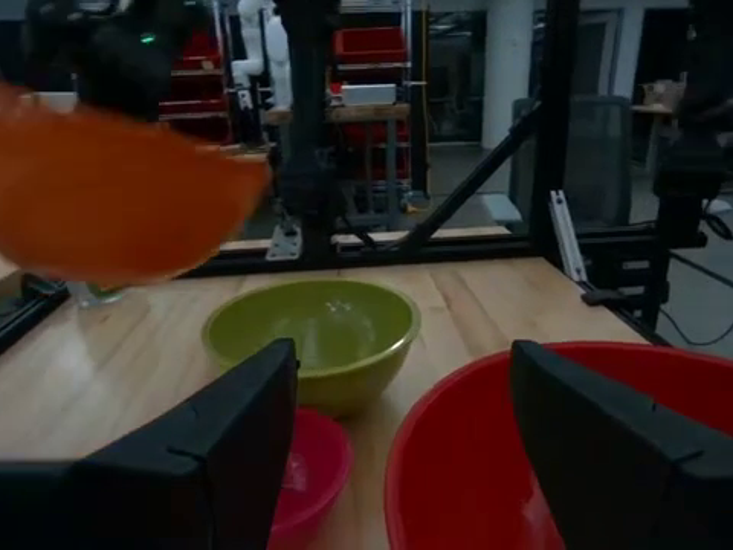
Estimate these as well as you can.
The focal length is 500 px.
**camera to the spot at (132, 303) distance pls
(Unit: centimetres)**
66 centimetres

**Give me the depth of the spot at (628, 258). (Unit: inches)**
31 inches

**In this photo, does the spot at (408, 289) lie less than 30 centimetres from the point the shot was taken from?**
No

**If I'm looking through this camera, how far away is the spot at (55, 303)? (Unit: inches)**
26 inches

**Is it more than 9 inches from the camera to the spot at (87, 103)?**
Yes

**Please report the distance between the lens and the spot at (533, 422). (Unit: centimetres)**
9 centimetres

